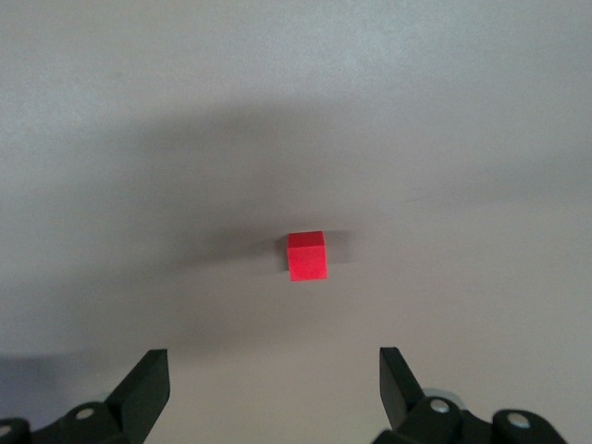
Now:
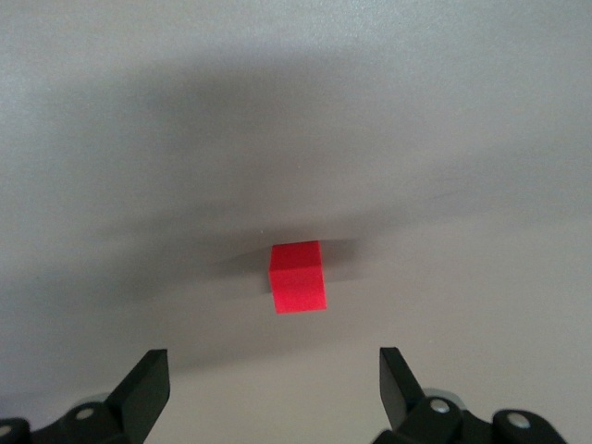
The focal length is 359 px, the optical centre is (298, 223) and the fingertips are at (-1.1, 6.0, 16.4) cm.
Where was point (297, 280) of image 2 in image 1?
[307, 255]
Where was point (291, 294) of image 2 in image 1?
[303, 265]
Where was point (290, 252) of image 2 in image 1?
[302, 237]
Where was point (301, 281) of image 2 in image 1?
[310, 256]
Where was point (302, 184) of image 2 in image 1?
[311, 188]
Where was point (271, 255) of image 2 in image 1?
[287, 239]
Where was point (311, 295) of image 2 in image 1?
[317, 266]
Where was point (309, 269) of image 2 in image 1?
[316, 247]
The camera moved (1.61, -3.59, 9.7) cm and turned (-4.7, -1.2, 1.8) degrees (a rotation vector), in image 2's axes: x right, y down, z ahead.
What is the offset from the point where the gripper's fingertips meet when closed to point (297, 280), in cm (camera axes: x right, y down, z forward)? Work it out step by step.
In image 1: (307, 255)
Lens distortion: small
Corrected for the turn = (307, 255) rotated by (4.7, 1.2, -1.8) degrees = (315, 225)
Shift in y = 225 - 280 = -55 px
Pixels from centre = 225 - 223 = 2 px
Depth = (focal length * move down - pixels from centre * move ahead) / shift = (359 * (-3.59) - 2 * 9.7) / (-55) = (-1288.81 - 19.4) / (-55) = -1308.21 / (-55) = 23.8 cm
Right of the camera = (x - centre x) * depth / focal length = (297 - 298) * 23.8 / 359 = -0.1 cm
Down from the camera = (y - centre y) * depth / focal length = (280 - 223) * 23.8 / 359 = 3.8 cm
From the fingertips = (right, down, depth) - fingertips = (-0.1, 3.8, 23.8) - (-1.1, 6.0, 16.4) = (1.0, -2.2, 7.4) cm
Between the fingers? no
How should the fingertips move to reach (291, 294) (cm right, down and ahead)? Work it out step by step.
In image 1: (303, 265)
Lens distortion: small
Corrected for the turn = (303, 265) rotated by (4.7, 1.2, -1.8) degrees = (311, 235)
Shift in y = 235 - 294 = -59 px
Pixels from centre = 235 - 223 = 12 px
Depth = (focal length * move down - pixels from centre * move ahead) / shift = (359 * (-3.59) - 12 * 9.7) / (-59) = (-1288.81 - 116.4) / (-59) = -1405.21 / (-59) = 23.8 cm
Right of the camera = (x - centre x) * depth / focal length = (291 - 298) * 23.8 / 359 = -0.5 cm
Down from the camera = (y - centre y) * depth / focal length = (294 - 223) * 23.8 / 359 = 4.7 cm
From the fingertips = (right, down, depth) - fingertips = (-0.5, 4.7, 23.8) - (-1.1, 6.0, 16.4) = (0.6, -1.3, 7.4) cm
Between the fingers? no
